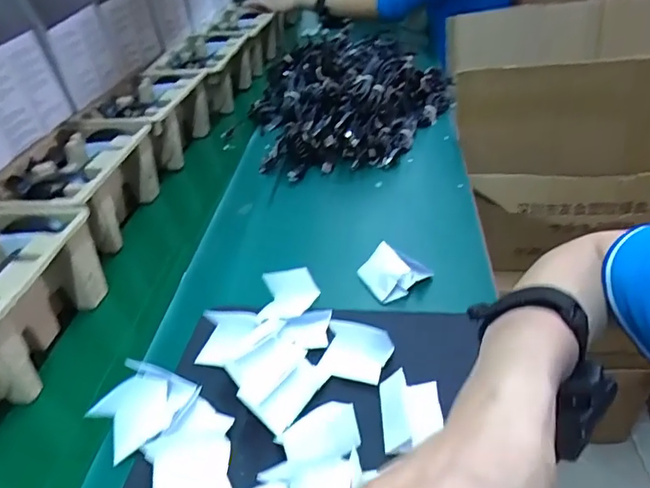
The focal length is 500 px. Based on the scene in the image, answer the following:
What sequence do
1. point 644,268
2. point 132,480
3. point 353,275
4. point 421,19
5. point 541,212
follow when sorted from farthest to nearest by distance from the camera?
point 421,19 > point 541,212 > point 353,275 > point 132,480 > point 644,268

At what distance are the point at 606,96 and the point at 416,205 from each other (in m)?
0.305

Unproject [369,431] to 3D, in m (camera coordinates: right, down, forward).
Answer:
(0.035, 0.148, 0.395)

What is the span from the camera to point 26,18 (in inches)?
27.42

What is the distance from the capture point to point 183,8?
3.495 feet

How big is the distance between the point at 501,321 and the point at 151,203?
1.918ft

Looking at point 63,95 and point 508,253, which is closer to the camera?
point 63,95

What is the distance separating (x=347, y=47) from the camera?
0.919 meters

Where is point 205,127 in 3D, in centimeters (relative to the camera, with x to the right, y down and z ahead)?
(-22.3, -21.5, 92.8)

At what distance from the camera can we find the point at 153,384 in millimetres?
417

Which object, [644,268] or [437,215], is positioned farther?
[437,215]

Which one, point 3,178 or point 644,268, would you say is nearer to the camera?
point 644,268

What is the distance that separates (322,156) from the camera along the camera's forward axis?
0.758m

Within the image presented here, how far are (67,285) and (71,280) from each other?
0.012 m

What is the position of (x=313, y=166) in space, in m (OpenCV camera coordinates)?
(-0.018, -0.119, 0.766)

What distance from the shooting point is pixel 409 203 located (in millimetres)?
695

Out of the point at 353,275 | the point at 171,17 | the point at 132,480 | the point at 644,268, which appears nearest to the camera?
the point at 644,268

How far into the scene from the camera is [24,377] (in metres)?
0.457

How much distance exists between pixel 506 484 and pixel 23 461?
0.462 meters

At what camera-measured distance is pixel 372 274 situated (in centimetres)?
54.5

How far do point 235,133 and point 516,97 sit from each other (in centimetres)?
47.1

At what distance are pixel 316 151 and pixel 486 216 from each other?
0.310 m

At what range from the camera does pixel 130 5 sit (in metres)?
0.893
